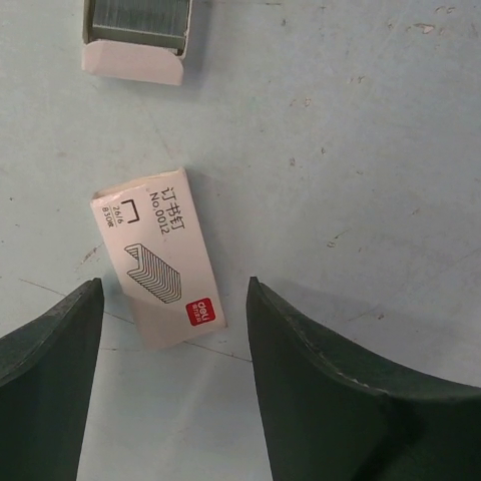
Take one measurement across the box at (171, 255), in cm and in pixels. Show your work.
Physical size ≈ 2.9 cm
Edge pixels: (117, 274), (204, 245)
Size in pixels = sqrt((204 - 117)^2 + (274 - 245)^2) = 92 px
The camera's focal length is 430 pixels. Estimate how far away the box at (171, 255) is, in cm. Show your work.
Depth = focal length * physical size / size in pixels = 430 * 2.9 / 92 = 13.6 cm
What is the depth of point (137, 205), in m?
0.13
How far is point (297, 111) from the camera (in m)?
0.14
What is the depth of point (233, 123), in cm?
14.1
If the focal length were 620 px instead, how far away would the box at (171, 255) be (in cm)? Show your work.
Depth = focal length * physical size / size in pixels = 620 * 2.9 / 92 = 19.5 cm
